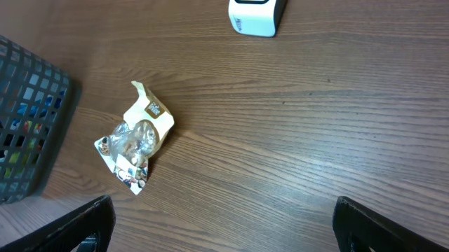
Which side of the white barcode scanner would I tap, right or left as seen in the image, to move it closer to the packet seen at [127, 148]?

right

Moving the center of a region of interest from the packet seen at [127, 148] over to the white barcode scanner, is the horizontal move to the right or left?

right

